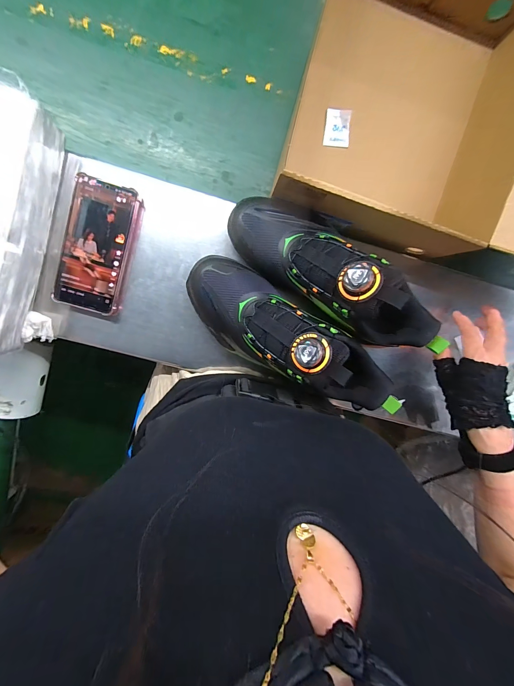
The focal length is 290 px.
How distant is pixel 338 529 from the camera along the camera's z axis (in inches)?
6.58

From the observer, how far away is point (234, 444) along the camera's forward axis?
0.207 meters

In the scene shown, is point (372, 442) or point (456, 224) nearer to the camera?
point (372, 442)

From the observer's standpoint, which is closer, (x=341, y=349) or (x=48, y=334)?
(x=341, y=349)

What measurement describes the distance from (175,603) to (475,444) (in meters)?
0.356

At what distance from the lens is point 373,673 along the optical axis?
116 millimetres

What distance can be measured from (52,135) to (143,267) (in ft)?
0.576

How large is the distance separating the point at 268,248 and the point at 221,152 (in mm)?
184

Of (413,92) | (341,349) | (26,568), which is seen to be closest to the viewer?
(26,568)

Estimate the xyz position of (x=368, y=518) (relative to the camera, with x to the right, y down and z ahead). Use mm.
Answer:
(73, 115, 188)

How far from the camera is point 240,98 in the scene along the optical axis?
0.394 m

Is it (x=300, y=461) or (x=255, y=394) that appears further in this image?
(x=255, y=394)

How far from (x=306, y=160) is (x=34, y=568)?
1.635 feet

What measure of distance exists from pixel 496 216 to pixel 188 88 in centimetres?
42.0

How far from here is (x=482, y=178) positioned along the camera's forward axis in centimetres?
36.4

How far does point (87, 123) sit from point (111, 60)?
3.41 inches

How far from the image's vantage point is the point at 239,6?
38.0 centimetres

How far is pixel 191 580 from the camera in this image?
0.145m

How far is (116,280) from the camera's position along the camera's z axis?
376mm

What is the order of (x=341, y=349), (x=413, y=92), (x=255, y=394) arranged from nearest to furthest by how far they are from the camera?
1. (x=341, y=349)
2. (x=255, y=394)
3. (x=413, y=92)

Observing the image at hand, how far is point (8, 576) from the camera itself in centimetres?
16.7

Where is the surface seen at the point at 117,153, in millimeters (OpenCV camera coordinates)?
(-191, -259, 392)

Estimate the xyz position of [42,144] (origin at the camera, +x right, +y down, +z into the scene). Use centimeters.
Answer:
(-24.6, -22.8, 33.0)
